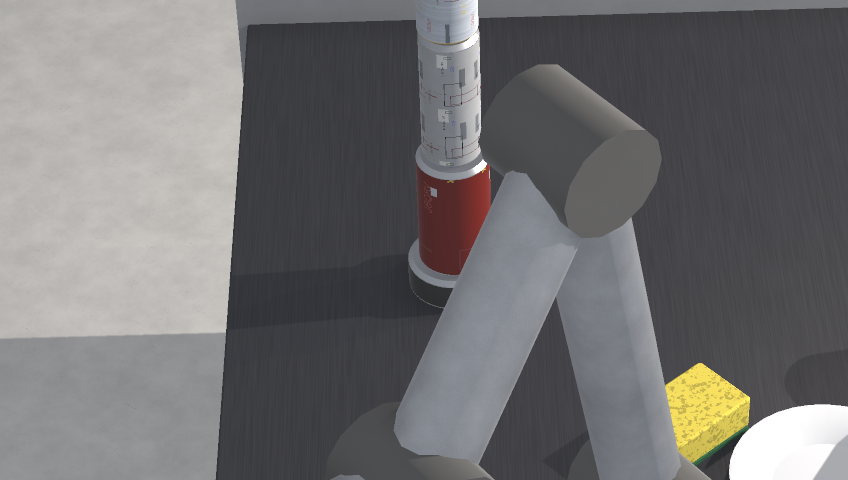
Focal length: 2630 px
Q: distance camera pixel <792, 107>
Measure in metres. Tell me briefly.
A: It's roughly 2.61 m from the lens.
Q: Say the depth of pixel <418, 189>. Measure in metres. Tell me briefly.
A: It's about 2.34 m away.
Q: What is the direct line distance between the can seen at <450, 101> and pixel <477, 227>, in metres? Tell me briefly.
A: Straight line: 0.15 m.
